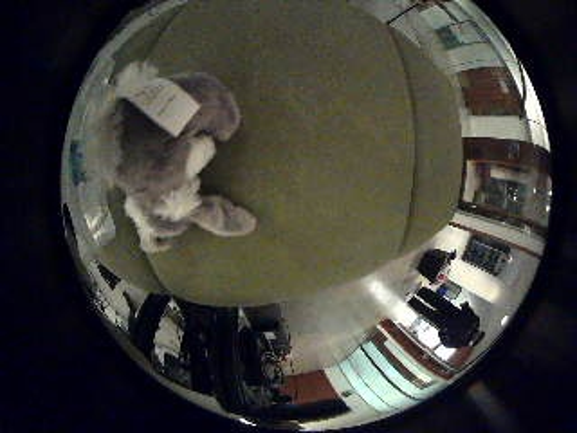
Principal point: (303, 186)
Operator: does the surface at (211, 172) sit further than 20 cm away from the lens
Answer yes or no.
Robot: no
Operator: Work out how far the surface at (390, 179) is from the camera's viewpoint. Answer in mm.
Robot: 227 mm
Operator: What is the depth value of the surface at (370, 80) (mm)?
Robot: 188 mm
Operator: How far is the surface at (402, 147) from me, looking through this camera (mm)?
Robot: 229 mm
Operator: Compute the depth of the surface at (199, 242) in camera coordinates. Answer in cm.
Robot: 14.6 cm
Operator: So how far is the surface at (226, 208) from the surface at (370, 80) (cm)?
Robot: 29.9 cm
